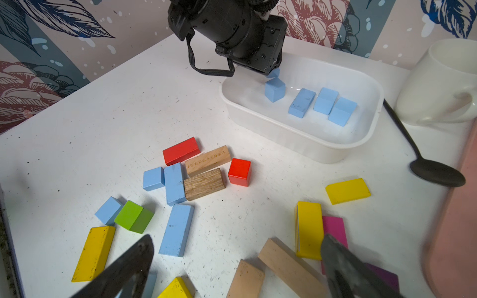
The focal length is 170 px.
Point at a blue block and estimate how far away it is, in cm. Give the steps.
Location: (174, 240)
Opposite edges: (166, 227), (188, 233)
Apparent span = sqrt((188 - 166)^2 + (233 - 227)^2) = 23 px
Physical span ≈ 3.2 cm
Depth = focal length * physical span / apparent span = 170 * 3.2 / 23 = 23.7 cm
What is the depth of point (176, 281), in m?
0.196
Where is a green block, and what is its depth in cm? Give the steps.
Location: (133, 218)
Opposite edges: (121, 210), (147, 225)
Apparent span = sqrt((147 - 121)^2 + (225 - 210)^2) = 30 px
Physical span ≈ 4.0 cm
Depth = focal length * physical span / apparent span = 170 * 4.0 / 30 = 22.7 cm
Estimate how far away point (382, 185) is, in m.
0.243
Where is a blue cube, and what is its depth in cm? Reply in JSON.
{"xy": [343, 109], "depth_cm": 28.3}
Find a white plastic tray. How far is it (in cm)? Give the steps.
Location: (322, 75)
Opposite edges: (280, 143), (319, 60)
Apparent span = sqrt((319 - 280)^2 + (143 - 60)^2) = 92 px
Physical span ≈ 16.4 cm
Depth = focal length * physical span / apparent span = 170 * 16.4 / 92 = 30.3 cm
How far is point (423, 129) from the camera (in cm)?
28.3
